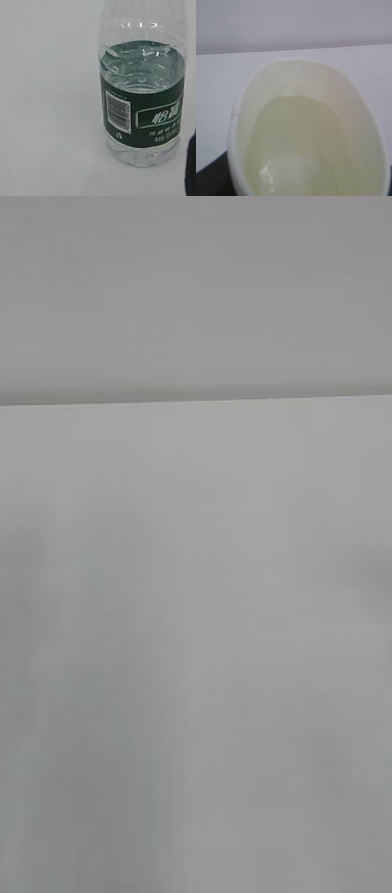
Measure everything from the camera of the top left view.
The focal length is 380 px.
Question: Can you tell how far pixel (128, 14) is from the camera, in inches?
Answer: 8.9 inches

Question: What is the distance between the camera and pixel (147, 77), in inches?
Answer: 9.5 inches

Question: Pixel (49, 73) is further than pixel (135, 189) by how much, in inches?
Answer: 4.1 inches

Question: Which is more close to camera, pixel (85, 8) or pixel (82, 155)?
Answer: pixel (82, 155)

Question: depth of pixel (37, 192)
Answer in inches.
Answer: 11.3 inches

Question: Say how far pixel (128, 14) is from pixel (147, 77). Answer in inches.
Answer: 1.7 inches

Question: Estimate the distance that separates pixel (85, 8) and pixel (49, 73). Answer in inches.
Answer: 5.4 inches

